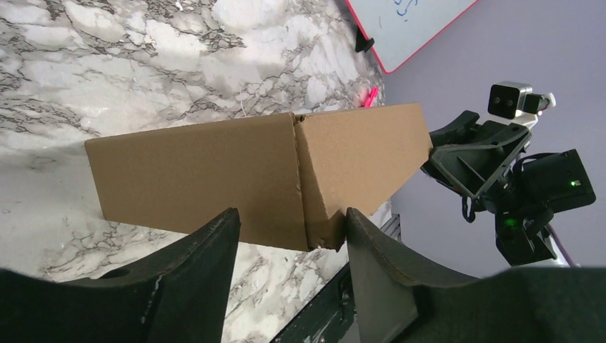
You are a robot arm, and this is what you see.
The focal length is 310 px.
farther target (the cardboard at (289, 167), the whiteboard at (400, 23)): The whiteboard
breadth of the cardboard at (289, 167): 62 mm
length of the cardboard at (289, 167): 245 mm
